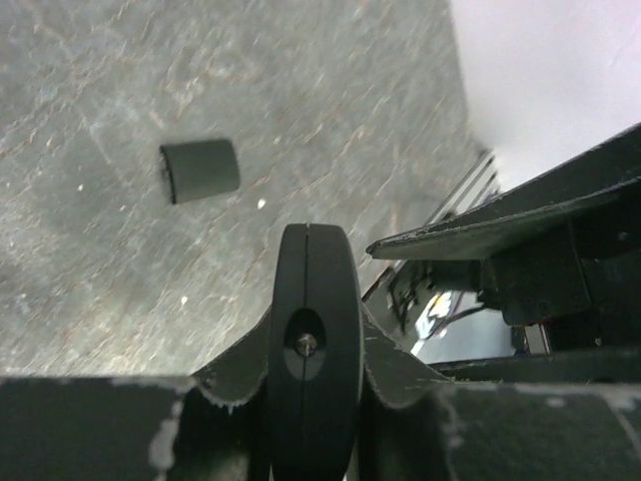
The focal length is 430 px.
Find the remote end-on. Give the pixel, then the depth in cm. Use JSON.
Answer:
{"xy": [314, 331], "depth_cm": 5.9}

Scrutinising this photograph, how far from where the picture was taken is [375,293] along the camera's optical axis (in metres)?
0.473

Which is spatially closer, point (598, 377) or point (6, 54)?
point (598, 377)

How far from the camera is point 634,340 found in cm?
16.5

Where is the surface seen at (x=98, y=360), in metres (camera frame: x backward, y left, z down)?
(-0.250, 0.129, 0.070)

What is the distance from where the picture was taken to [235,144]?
32.4 cm

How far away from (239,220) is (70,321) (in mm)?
133

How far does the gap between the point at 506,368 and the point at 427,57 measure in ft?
1.624

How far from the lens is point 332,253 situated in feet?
0.209

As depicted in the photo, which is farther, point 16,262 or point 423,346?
point 423,346

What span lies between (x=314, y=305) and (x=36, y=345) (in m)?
0.228

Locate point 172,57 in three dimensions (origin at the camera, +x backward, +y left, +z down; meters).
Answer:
(-0.281, 0.097, -0.119)

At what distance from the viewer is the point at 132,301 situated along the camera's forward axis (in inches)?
10.44

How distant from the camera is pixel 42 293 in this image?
0.227 meters

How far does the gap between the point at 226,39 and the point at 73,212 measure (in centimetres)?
16.7

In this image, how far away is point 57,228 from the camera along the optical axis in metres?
0.232

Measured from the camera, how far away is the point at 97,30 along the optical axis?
0.245 metres

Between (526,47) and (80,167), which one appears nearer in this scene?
(80,167)
